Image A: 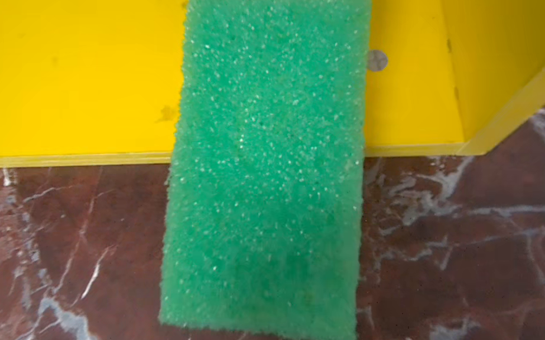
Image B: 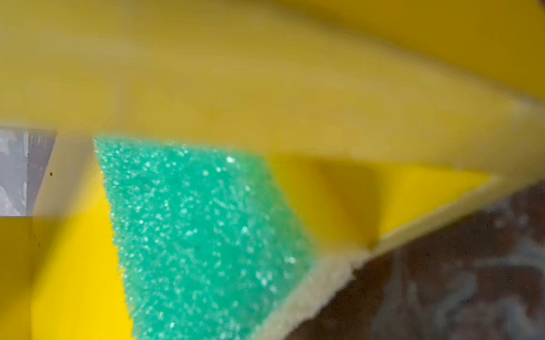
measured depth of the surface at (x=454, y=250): 7.5 cm
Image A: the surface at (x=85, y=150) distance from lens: 16.6 cm
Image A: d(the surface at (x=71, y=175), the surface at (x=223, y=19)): 9.4 cm
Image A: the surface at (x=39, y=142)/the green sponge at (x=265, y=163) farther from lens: the surface at (x=39, y=142)
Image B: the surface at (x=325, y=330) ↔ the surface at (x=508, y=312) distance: 4.4 cm
